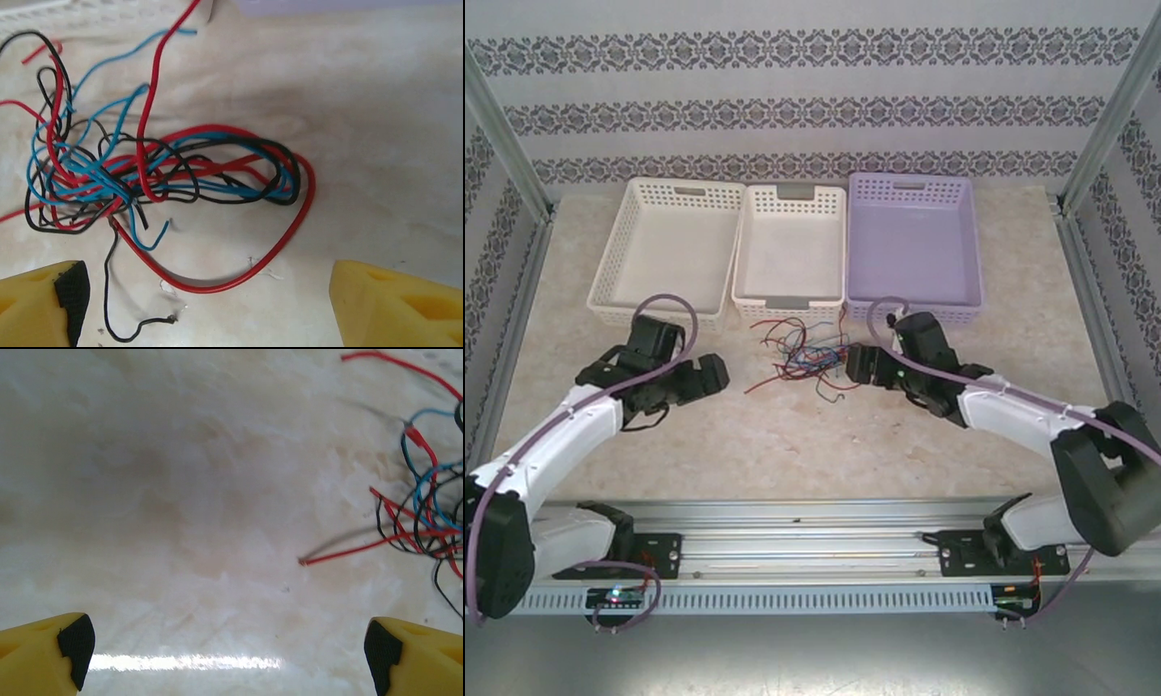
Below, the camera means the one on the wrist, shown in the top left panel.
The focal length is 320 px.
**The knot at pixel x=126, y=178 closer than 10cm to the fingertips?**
yes

